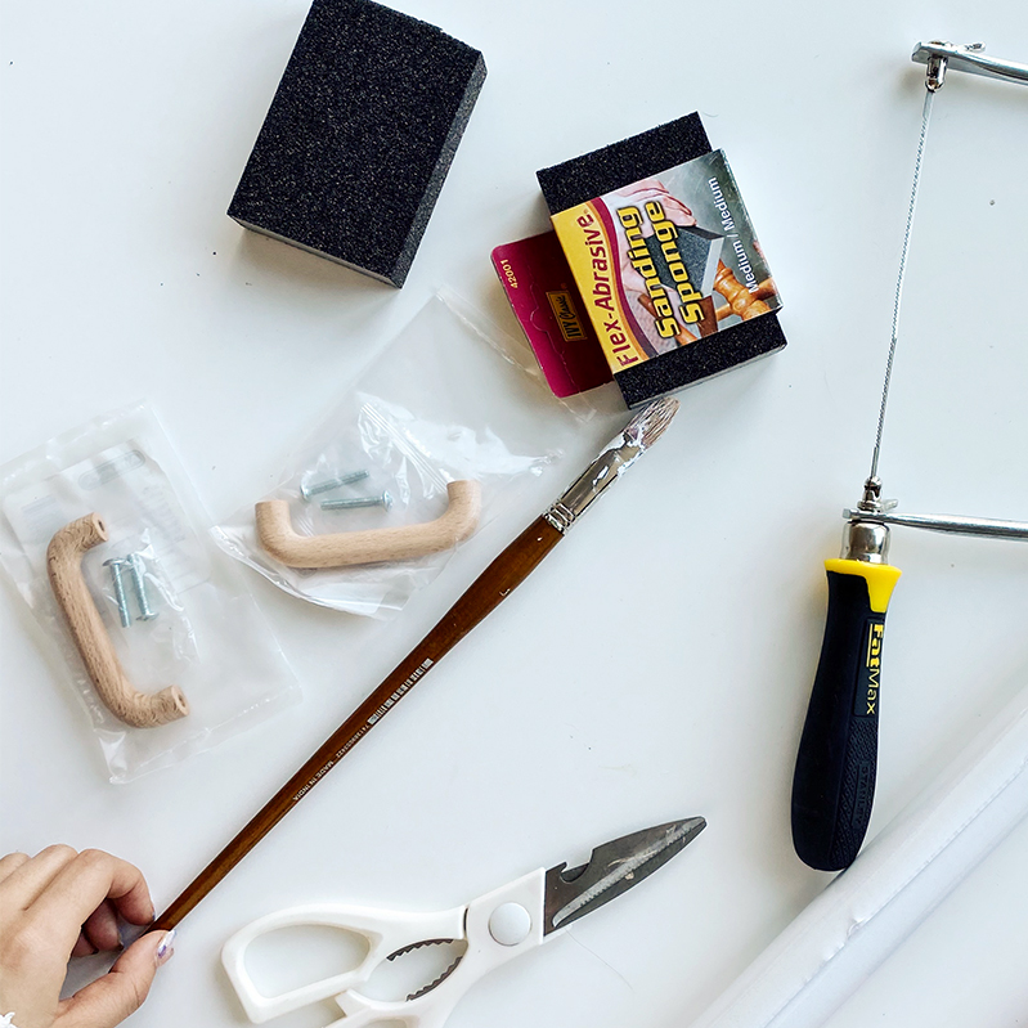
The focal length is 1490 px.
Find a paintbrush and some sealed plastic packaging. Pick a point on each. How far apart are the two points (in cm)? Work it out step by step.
Paintbrush: at (436, 643), depth ≈ 59.4 cm
Sealed plastic packaging: at (403, 465), depth ≈ 60.8 cm
Gap in the image plane ≈ 7.3 cm
Depth gap = 60.8 − 59.4 = 1.4 cm
Distance = √(gap in the image plane² + depth gap²) = √(7.3² + 1.4²) = 7.4 cm
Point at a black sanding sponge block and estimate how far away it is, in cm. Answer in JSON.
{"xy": [358, 134], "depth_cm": 57.9}
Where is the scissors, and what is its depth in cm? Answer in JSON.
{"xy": [412, 932], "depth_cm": 60.1}
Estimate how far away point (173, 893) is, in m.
0.61
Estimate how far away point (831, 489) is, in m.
0.61
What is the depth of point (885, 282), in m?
0.61
